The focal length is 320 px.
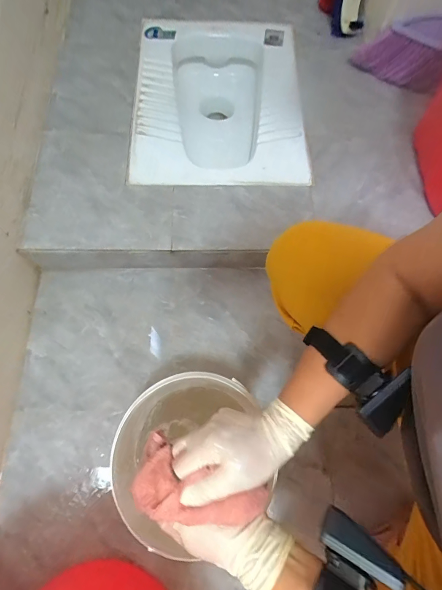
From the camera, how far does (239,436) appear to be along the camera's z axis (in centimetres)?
30.6

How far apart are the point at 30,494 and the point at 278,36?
3.929 ft

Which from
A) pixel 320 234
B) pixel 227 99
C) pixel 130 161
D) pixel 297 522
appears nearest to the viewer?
pixel 320 234

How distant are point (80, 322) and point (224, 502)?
502 mm

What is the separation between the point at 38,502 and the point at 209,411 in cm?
35.1

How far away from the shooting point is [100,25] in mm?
779

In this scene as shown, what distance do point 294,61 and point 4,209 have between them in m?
0.755

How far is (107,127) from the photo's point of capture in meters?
0.739

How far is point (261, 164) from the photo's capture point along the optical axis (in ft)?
2.387

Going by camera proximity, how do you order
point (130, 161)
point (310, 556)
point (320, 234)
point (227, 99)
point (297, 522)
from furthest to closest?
point (227, 99) > point (130, 161) > point (297, 522) > point (320, 234) > point (310, 556)

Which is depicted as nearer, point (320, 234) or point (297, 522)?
point (320, 234)

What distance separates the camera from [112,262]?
683 mm

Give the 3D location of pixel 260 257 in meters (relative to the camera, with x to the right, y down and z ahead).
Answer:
(0.084, -0.080, 0.680)

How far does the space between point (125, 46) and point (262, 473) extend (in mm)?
985

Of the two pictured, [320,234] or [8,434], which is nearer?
[320,234]

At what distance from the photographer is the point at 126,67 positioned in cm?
80.2

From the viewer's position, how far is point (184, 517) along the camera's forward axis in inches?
11.48

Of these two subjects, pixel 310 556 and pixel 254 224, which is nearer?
pixel 310 556

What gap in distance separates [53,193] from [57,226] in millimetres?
81

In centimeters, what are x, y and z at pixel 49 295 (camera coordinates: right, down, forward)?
(-37.1, 0.0, 68.5)

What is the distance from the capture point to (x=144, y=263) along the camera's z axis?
2.268 ft

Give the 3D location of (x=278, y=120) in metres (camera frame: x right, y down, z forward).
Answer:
(0.146, -0.441, 0.802)

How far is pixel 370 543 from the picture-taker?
278 mm
